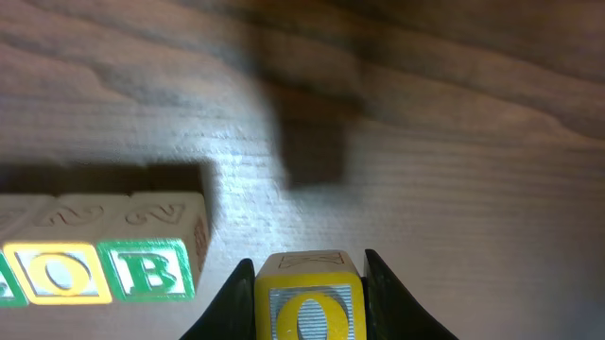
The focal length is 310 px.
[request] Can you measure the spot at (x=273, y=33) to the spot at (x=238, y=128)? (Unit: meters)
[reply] 0.037m
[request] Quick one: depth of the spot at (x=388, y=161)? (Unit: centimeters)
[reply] 12.9cm
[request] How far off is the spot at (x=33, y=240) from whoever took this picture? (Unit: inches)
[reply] 3.9in
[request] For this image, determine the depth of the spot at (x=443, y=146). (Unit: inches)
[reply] 5.0in
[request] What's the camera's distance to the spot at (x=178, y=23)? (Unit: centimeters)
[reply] 10.0cm
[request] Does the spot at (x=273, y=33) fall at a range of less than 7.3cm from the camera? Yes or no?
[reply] no
